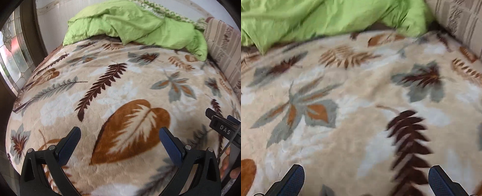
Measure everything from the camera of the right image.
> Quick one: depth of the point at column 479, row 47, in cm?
Roughly 38.6 cm.
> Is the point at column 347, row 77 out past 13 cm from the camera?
yes
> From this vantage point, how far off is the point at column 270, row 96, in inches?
Roughly 10.4 in from the viewpoint.
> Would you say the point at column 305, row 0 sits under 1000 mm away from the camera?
yes
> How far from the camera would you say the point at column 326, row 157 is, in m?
Maybe 0.169 m.
